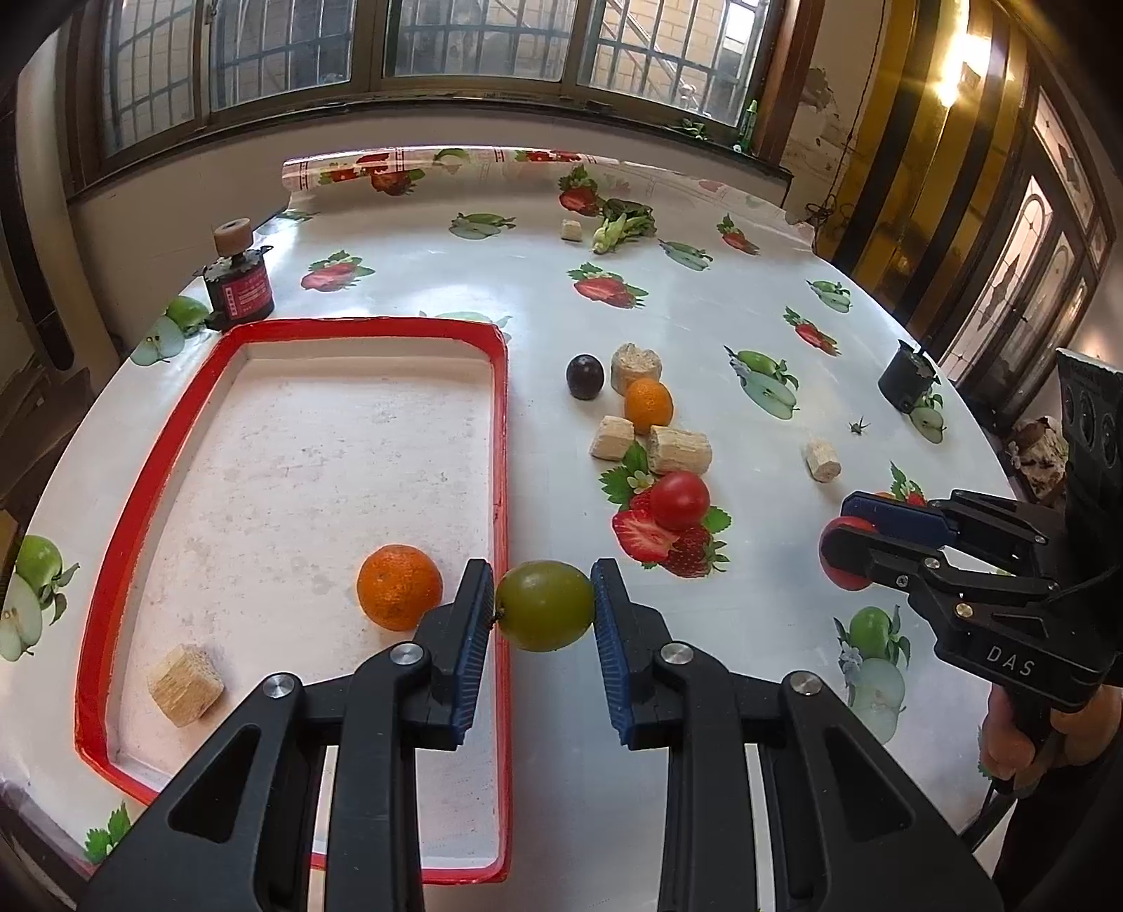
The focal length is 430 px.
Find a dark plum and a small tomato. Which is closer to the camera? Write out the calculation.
Dark plum: pixel (585, 376), depth ~ 27.5 cm
Small tomato: pixel (679, 500), depth ~ 21.7 cm
Compare the depths: 21.7 < 27.5
Closer to the camera: small tomato
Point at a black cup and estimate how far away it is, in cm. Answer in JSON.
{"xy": [906, 383], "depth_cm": 34.8}
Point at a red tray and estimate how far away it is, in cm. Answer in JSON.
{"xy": [502, 450], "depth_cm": 21.3}
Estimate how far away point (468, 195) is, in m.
0.515
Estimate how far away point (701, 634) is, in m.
0.194
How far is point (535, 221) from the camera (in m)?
0.502
